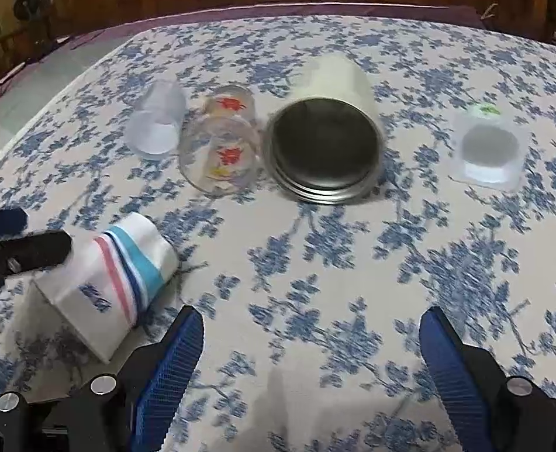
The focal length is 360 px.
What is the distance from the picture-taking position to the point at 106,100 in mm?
501

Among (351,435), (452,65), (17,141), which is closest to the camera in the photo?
(351,435)

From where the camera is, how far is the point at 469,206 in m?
0.264

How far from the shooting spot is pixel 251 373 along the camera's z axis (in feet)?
0.666

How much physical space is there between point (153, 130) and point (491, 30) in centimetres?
103.4

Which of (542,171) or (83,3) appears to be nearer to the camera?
(542,171)

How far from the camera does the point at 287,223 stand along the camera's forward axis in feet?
0.914

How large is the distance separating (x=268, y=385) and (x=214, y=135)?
191 mm

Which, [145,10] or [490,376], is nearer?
[490,376]

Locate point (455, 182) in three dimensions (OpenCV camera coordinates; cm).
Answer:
(15.3, -3.8, 28.4)

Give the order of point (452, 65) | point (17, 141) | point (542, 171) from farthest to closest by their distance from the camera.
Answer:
1. point (17, 141)
2. point (452, 65)
3. point (542, 171)

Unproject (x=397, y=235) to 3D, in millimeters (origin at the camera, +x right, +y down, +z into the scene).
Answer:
(88, 7, 256)

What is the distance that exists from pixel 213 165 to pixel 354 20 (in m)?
0.492

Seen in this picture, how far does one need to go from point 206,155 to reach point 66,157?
23.4cm

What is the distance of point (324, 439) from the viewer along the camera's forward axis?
0.560 ft

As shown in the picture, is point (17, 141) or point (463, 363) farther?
point (17, 141)

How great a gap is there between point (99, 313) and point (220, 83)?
0.364 meters

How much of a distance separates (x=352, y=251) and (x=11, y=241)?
21.4cm

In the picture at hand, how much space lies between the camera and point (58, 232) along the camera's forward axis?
0.162 meters

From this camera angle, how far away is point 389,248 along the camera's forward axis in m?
0.250

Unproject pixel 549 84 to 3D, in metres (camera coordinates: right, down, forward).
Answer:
(0.403, -0.215, 0.396)

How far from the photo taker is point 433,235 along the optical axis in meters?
0.251

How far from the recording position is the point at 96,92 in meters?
0.535
